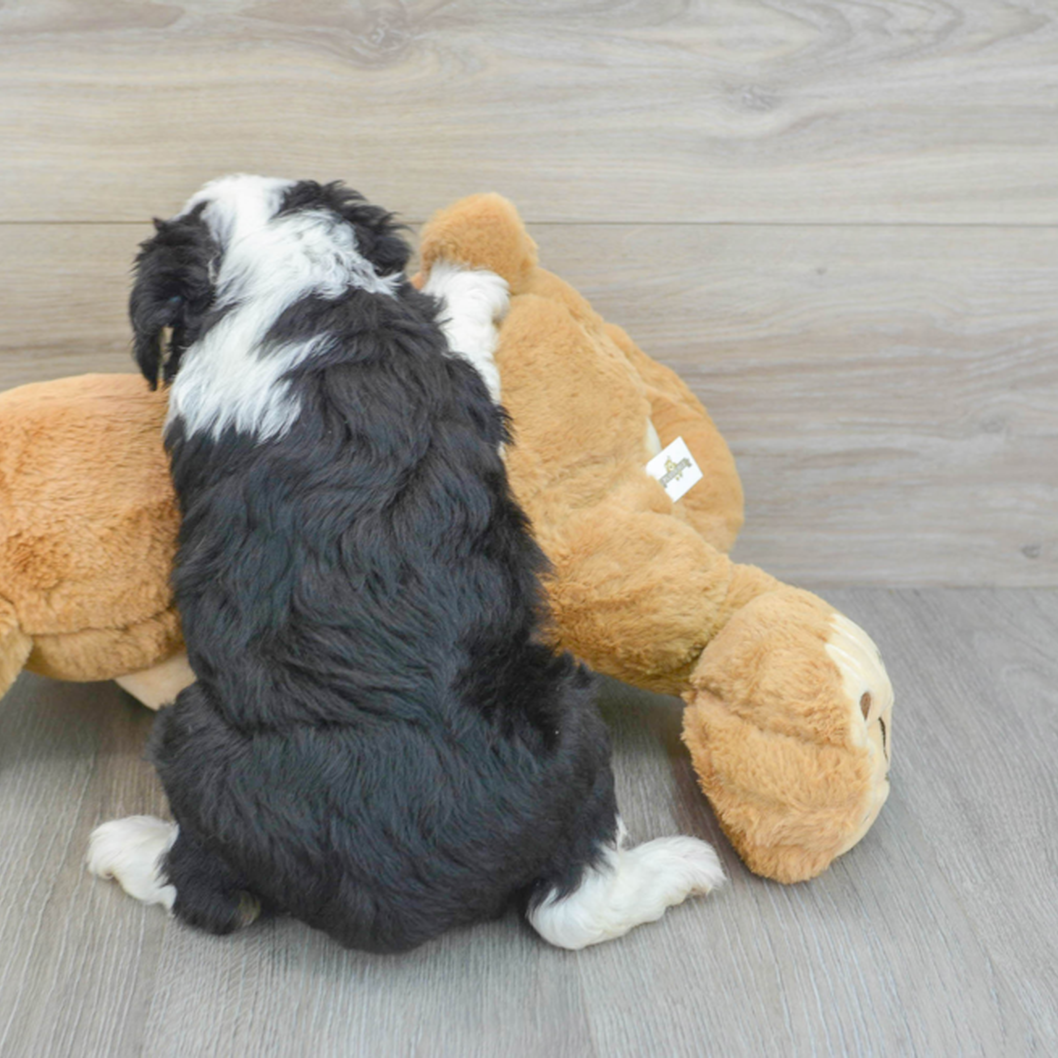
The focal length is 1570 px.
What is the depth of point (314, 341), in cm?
66.3
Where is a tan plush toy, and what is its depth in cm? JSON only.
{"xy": [579, 470], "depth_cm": 75.8}
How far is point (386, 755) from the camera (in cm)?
63.2
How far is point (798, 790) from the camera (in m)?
0.696
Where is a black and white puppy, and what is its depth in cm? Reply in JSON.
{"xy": [359, 603], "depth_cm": 63.9}
